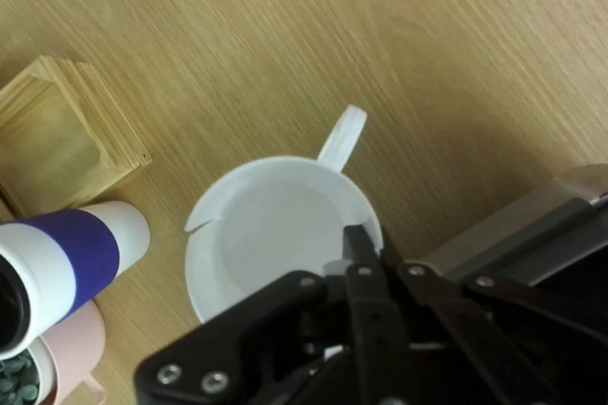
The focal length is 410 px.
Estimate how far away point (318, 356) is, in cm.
12.3
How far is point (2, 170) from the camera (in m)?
0.42
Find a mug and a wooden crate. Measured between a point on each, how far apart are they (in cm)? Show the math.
Mug: pixel (22, 269), depth ~ 26.0 cm
Wooden crate: pixel (48, 147), depth ~ 40.8 cm
Offset across the image ~ 12.1 cm
Depth offset = 40.8 - 26.0 = 14.8 cm
Total distance = sqrt(offset across the image**2 + depth offset**2) = sqrt(12.1**2 + 14.8**2) = 19.1 cm
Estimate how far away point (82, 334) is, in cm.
41.6
